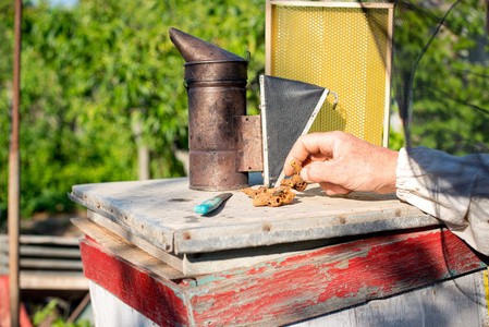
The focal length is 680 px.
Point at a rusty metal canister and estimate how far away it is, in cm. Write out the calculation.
Location: (212, 112)
Opposite edges: (207, 43), (220, 190)
Size in the image = sqrt((220 - 207)^2 + (190 - 43)^2) = 148 px
Actual size: about 21.4 cm
Depth = focal length * actual size / size in the image = 680 * 21.4 / 148 = 98.3 cm
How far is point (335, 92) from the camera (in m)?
1.079
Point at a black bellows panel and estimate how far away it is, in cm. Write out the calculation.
Location: (285, 119)
Opposite edges: (266, 185), (296, 81)
Size in the image = sqrt((296 - 266)^2 + (185 - 81)^2) = 108 px
Actual size: about 15.5 cm
Depth = focal length * actual size / size in the image = 680 * 15.5 / 108 = 97.6 cm
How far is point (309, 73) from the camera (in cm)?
107.7
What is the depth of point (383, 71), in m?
1.096
